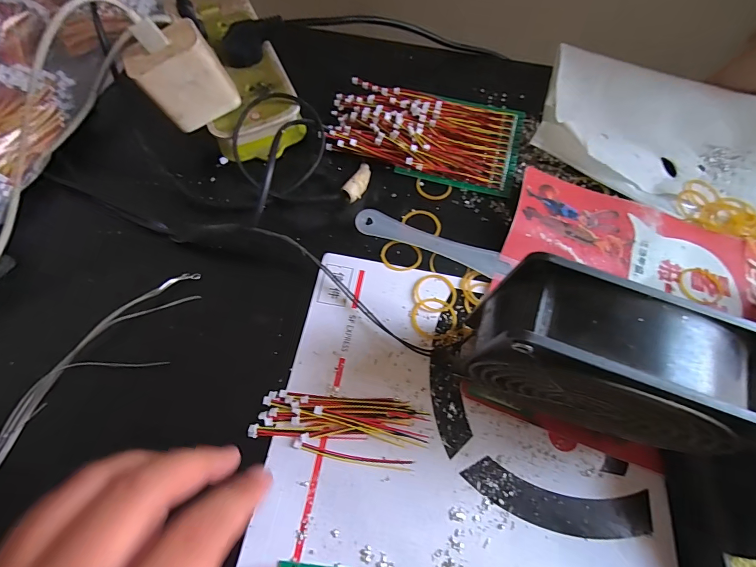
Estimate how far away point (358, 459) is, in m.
0.227
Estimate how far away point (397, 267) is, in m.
0.285
